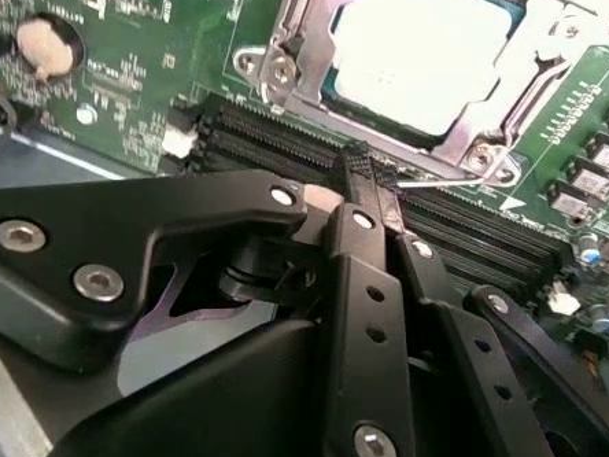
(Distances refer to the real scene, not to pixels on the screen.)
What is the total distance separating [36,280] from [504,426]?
0.064m

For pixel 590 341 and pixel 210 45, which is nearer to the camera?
pixel 210 45

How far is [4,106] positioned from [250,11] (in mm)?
94

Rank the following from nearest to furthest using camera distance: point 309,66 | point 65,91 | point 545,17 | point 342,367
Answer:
point 342,367 → point 545,17 → point 309,66 → point 65,91

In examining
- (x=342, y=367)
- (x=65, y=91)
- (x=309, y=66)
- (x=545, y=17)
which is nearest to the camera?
(x=342, y=367)

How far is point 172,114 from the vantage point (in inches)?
6.97

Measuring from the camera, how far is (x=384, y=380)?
0.241 feet

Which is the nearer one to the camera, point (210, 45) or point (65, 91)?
point (210, 45)

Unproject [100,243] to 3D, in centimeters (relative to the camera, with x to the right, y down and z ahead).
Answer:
(-2.9, 0.2, 7.8)

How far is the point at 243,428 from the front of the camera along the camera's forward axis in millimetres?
66

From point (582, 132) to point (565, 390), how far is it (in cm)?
9.9

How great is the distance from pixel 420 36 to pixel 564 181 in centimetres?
7.2

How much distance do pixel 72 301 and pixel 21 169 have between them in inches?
6.14

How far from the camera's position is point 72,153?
0.699 ft

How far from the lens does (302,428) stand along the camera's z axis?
69 millimetres

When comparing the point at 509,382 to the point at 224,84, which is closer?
the point at 509,382

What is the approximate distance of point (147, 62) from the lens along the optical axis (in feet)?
0.607

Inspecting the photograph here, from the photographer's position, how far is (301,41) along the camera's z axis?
162mm

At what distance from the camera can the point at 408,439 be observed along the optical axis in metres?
0.066

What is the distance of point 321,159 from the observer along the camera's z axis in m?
0.192

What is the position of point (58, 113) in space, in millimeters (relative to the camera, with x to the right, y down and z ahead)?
(-94, -44, 208)

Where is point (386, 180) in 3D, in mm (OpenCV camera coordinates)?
(22, -13, 150)

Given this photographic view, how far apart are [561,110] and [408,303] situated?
0.096 metres
